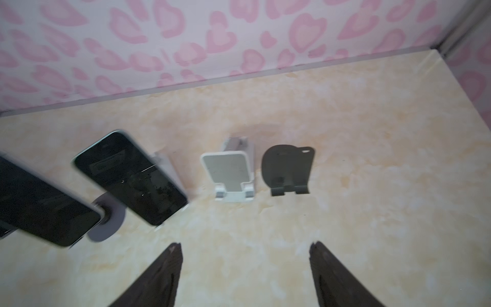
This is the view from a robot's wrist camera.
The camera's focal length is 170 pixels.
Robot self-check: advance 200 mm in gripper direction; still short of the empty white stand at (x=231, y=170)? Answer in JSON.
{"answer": false}
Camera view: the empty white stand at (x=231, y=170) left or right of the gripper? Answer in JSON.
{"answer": "left"}
